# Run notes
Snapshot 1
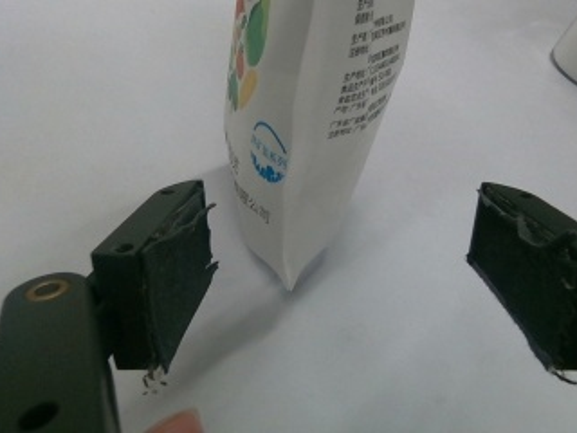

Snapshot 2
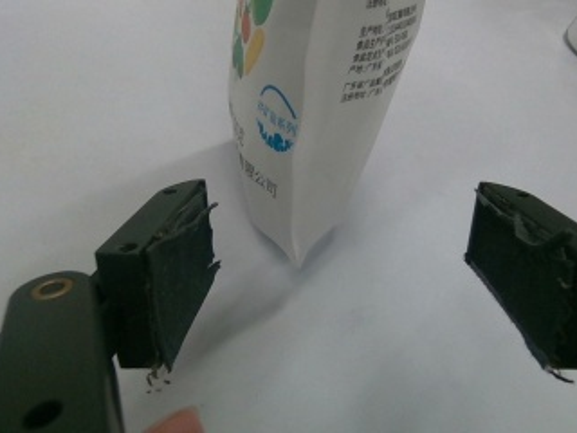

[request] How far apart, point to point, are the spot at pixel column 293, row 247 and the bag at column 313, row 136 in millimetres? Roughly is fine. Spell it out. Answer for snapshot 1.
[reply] Forty millimetres.
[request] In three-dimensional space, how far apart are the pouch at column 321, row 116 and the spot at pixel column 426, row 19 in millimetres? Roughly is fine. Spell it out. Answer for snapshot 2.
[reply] Two hundred thirty-two millimetres.
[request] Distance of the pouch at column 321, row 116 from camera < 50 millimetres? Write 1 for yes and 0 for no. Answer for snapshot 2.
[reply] 0
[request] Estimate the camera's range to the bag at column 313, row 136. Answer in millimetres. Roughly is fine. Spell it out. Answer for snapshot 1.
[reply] One hundred four millimetres.
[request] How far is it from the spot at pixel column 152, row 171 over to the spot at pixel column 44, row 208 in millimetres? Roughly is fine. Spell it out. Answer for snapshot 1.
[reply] Forty millimetres.
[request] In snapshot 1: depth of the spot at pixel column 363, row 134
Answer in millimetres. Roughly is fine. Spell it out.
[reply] One hundred eighteen millimetres.
